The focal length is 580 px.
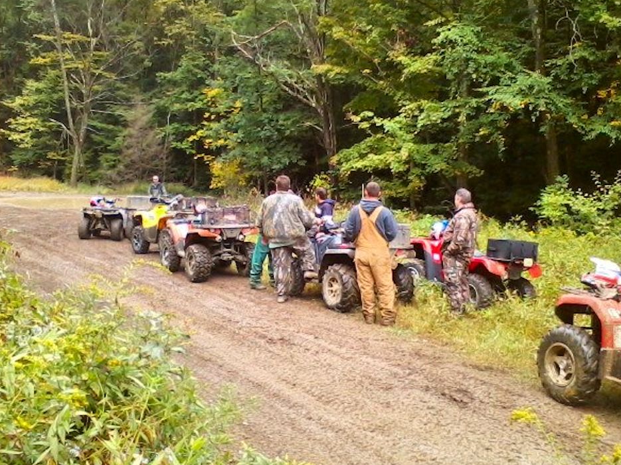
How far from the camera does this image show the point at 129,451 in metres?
3.09

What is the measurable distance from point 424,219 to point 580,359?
31.1 feet

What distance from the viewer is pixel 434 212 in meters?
18.1

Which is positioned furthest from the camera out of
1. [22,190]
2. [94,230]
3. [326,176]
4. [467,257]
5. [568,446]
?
[22,190]

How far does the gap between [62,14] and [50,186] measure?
31.7 ft

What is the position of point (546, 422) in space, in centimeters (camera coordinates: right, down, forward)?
(173, 139, 424)

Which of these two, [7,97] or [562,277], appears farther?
[7,97]

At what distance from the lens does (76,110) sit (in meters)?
33.0

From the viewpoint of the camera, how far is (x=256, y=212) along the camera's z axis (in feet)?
47.9

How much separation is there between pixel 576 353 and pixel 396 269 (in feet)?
11.2

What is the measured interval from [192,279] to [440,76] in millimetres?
10644

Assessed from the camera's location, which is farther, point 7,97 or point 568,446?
point 7,97

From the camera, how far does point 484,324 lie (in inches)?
253

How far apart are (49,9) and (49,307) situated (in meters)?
31.8

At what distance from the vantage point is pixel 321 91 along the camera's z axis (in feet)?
67.5

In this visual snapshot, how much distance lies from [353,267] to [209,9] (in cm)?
2486

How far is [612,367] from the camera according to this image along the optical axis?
421cm

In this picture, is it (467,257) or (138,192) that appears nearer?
(467,257)

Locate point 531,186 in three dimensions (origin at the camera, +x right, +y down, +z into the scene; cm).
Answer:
(707, -149, 1854)

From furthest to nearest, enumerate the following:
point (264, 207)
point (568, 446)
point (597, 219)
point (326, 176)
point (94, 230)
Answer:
point (326, 176)
point (94, 230)
point (597, 219)
point (264, 207)
point (568, 446)

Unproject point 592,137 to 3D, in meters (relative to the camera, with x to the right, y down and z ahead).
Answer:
(6.03, -2.03, 12.36)

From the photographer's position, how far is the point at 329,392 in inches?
188

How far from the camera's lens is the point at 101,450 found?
3.11 meters
